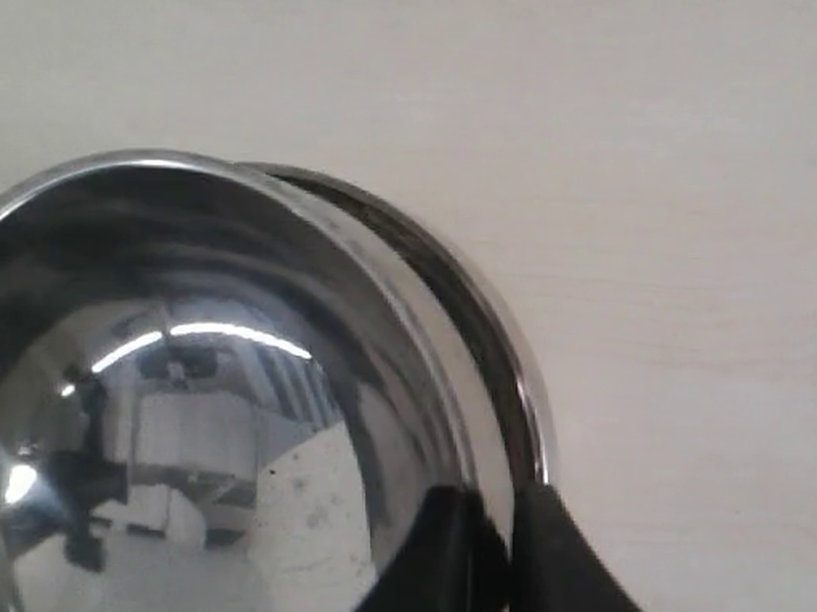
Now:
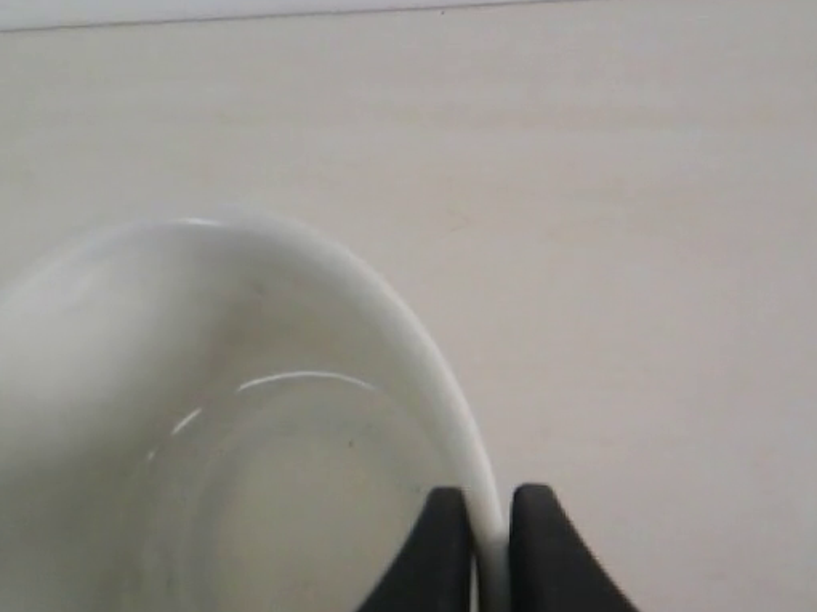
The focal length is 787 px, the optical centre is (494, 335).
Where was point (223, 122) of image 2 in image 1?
out of view
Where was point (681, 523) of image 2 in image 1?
out of view
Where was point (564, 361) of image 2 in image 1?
out of view
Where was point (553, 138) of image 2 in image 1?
out of view
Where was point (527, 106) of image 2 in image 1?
out of view
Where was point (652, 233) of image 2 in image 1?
out of view
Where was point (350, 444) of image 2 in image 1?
out of view
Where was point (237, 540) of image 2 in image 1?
out of view
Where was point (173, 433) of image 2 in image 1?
out of view
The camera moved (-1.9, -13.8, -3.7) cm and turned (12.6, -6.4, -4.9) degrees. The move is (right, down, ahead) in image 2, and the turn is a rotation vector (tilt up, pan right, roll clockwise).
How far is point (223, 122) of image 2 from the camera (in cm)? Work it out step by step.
Same point in image 1: out of view, so can't triangulate
Depth by eye: about 39.1 cm
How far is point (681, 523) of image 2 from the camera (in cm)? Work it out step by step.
Same point in image 1: out of view, so can't triangulate
Depth by eye: about 27.2 cm
